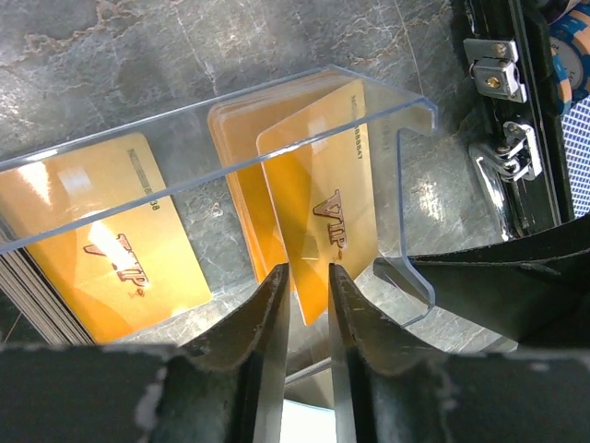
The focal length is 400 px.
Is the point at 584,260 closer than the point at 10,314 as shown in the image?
Yes

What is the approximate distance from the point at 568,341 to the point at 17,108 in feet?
0.682

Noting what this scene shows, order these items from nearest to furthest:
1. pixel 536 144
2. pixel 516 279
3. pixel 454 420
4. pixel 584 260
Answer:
1. pixel 454 420
2. pixel 584 260
3. pixel 516 279
4. pixel 536 144

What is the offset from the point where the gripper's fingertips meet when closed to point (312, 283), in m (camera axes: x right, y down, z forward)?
(0.002, 0.005, 0.005)

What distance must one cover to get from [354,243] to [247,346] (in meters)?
0.085

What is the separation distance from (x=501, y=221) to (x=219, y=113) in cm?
18.8

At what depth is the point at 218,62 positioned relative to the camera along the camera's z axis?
14.8 cm

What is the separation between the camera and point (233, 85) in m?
0.154

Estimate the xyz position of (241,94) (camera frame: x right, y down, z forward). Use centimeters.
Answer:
(-2.0, -4.9, 15.5)

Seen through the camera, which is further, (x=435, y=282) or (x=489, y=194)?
(x=489, y=194)

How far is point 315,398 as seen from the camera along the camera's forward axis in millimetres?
250

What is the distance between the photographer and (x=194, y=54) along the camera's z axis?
14.4cm

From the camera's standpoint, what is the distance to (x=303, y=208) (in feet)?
0.446

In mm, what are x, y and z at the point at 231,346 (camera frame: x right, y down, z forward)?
(-12, 23, 75)

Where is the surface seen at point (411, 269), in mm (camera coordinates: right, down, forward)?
(55, 23, 187)

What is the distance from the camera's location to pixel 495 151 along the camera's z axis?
179 millimetres

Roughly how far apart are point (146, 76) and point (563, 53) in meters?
0.163

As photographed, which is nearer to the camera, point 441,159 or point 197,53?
point 197,53

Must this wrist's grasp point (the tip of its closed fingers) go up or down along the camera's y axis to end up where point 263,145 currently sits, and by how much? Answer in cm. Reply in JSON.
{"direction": "up", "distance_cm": 4.2}

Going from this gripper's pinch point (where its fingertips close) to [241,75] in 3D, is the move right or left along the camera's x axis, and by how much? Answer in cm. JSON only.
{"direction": "left", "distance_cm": 2.6}

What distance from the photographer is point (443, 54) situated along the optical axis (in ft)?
0.588

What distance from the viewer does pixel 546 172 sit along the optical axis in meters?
0.182

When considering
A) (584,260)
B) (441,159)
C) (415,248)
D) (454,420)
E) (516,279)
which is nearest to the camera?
(454,420)

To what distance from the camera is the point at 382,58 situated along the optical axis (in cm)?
17.0

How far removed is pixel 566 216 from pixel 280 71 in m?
0.167

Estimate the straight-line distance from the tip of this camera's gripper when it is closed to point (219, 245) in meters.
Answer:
0.054

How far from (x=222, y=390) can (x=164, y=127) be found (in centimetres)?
12.2
